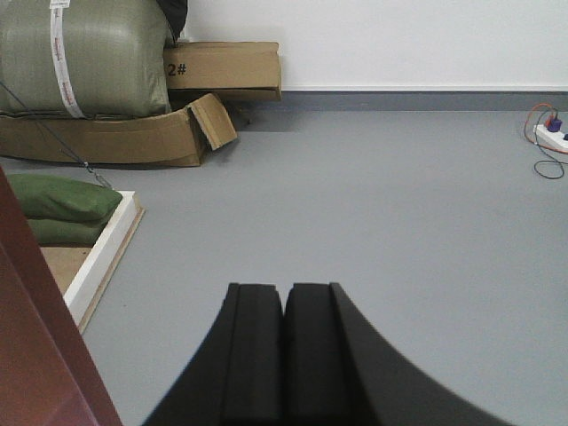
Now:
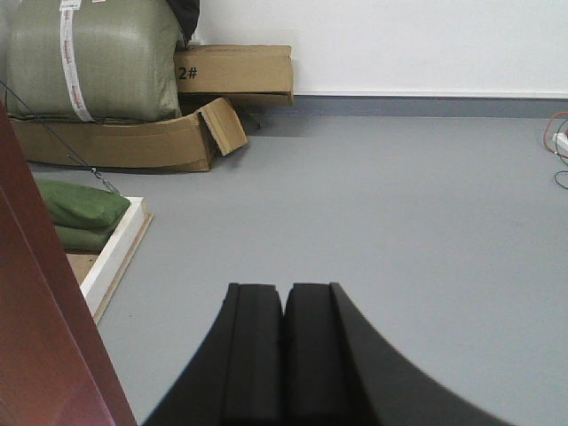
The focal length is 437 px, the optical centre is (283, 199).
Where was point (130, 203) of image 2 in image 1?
[122, 197]
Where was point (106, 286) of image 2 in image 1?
[100, 277]
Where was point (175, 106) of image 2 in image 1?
[165, 102]
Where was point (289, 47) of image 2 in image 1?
[277, 44]
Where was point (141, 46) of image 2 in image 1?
[131, 43]
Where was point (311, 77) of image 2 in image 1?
[298, 73]
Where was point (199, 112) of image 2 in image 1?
[189, 107]
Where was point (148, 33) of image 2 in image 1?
[137, 30]
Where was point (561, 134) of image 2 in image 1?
[541, 125]
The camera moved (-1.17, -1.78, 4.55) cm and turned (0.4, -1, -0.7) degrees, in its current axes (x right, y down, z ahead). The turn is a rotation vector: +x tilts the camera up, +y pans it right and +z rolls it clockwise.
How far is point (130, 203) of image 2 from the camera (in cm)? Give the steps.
Match in image 1: (122, 197)
Lens distortion: small
With the camera's turn undone = (122, 197) rotated by (-0.4, 1, 0.7) degrees = (131, 198)
Shift in y = 198 - 203 = -5 px, too small to triangulate
Estimated depth ≈ 151.1 cm
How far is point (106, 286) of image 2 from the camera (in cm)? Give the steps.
Match in image 1: (100, 277)
Lens distortion: small
With the camera's turn undone = (100, 277) rotated by (-0.4, 1, 0.7) degrees = (108, 277)
Shift in y = 277 - 286 = -9 px, too small to triangulate
Estimated depth ≈ 129.6 cm
